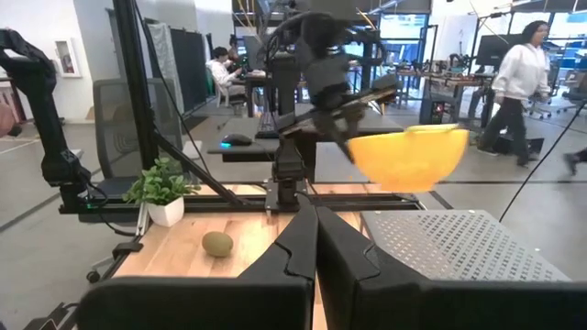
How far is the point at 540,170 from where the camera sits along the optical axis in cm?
347.9

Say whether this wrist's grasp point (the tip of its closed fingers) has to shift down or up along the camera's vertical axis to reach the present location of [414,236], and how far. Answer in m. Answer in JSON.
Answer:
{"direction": "down", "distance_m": 0.090}

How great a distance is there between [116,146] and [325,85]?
179.7 centimetres

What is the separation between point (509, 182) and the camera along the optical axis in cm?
313.9

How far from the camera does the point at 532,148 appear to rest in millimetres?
3891

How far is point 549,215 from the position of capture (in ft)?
8.276

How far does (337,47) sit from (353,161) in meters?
0.159

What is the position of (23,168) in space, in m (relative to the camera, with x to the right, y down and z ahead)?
(-3.220, 0.002, 3.551)

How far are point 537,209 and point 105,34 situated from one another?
21.776 feet

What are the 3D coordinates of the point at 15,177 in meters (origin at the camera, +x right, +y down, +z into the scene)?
(-3.101, 0.105, 3.320)

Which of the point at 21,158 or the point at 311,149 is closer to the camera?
the point at 311,149

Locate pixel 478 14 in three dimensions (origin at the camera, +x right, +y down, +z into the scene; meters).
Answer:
(3.062, -2.531, 4.873)

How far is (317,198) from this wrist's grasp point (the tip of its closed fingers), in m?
0.795

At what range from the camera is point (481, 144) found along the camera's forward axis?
405.8cm

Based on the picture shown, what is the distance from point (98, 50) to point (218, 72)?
209.4 centimetres

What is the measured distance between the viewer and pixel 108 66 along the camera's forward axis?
210.91 inches

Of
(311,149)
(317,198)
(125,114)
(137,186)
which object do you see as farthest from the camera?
(125,114)

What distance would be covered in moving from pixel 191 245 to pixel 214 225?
0.311 feet

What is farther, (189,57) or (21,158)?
(189,57)

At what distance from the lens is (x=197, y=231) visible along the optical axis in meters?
0.760

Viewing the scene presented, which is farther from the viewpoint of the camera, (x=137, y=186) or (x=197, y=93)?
(x=197, y=93)

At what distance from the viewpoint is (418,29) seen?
5256 mm

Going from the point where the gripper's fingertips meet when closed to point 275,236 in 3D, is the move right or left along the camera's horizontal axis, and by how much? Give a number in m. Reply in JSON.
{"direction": "left", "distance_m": 0.052}

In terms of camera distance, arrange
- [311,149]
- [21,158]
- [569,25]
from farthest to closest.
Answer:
[569,25]
[21,158]
[311,149]

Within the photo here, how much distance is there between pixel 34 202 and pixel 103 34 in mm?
3681

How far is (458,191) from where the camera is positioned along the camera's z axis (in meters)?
2.986

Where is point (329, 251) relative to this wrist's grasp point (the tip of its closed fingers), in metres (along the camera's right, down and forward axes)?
(0.000, 0.004, -0.029)
